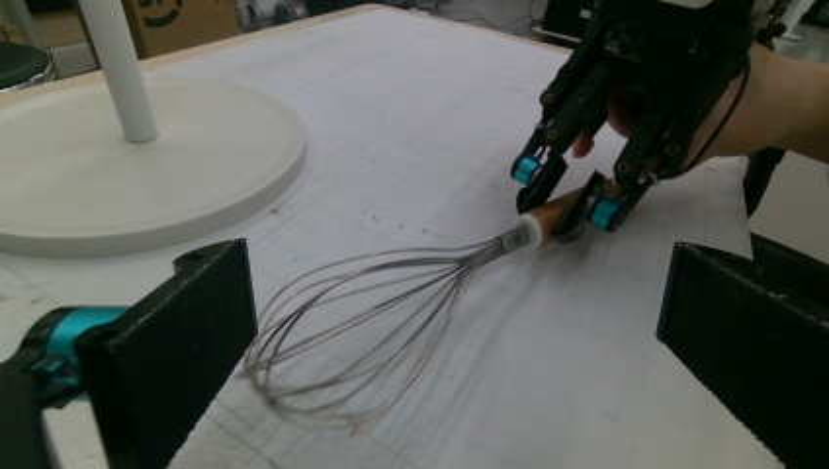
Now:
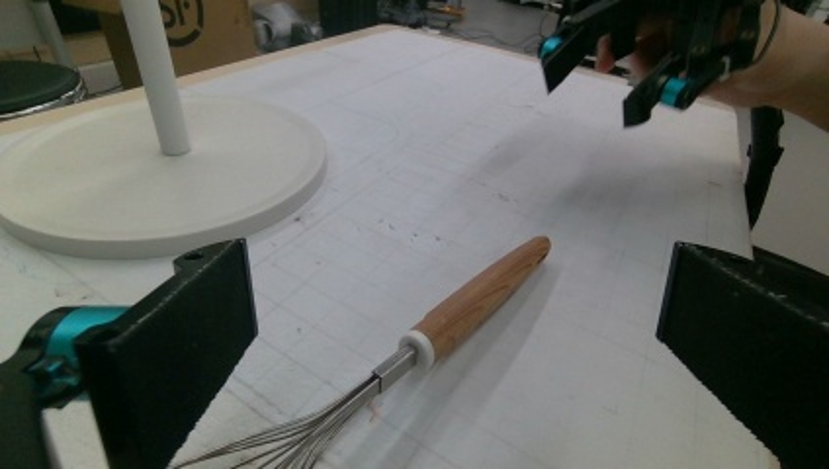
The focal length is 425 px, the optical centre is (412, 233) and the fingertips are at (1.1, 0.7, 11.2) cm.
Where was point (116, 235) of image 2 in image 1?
[70, 231]
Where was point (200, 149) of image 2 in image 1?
[168, 135]
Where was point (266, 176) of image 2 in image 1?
[240, 165]
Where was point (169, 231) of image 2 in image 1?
[131, 226]
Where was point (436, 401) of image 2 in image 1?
[422, 410]
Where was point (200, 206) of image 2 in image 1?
[166, 198]
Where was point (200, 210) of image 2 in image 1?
[166, 202]
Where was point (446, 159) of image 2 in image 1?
[434, 145]
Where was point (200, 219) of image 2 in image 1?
[166, 213]
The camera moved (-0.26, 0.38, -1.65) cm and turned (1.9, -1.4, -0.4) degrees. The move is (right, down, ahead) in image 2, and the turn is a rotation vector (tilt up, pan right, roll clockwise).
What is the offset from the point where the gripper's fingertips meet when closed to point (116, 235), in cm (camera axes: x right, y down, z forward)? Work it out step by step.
Match in image 1: (70, 231)
Lens distortion: small
Without the rotation = (70, 231) rotated by (-1.9, 1.4, 0.4) degrees = (87, 243)
Parallax in x = 87 − 116 = -29 px
Pixels from centre = 87 − 412 = -325 px
Depth = (focal length × move right − pixels from centre × move ahead) / parallax = (425 × (-0.26) − (-325) × (-1.65)) / (-29) = (-110.5 − 536.25) / (-29) = -646.75 / (-29) = 22.3 cm
Right of the camera ≈ -15.7 cm
Down from the camera ≈ 0.1 cm
From the fingertips = (right, down, depth) − fingertips = (-15.7, 0.1, 22.3) − (1.1, 0.7, 11.2) = (-16.8, -0.6, 11.1) cm
Between the fingers? no
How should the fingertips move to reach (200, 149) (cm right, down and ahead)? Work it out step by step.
Match in image 1: (168, 135)
Lens distortion: small
Without the rotation = (168, 135) rotated by (-1.9, 1.4, 0.4) degrees = (184, 149)
Parallax in x = 184 − 200 = -16 px
Pixels from centre = 184 − 412 = -228 px
Depth = (focal length × move right − pixels from centre × move ahead) / parallax = (425 × (-0.26) − (-228) × (-1.65)) / (-16) = (-110.5 − 376.2) / (-16) = -486.7 / (-16) = 30.4 cm
Right of the camera ≈ -15.3 cm
Down from the camera ≈ -6.1 cm
From the fingertips = (right, down, depth) − fingertips = (-15.3, -6.1, 30.4) − (1.1, 0.7, 11.2) = (-16.4, -6.8, 19.2) cm
Between the fingers? no
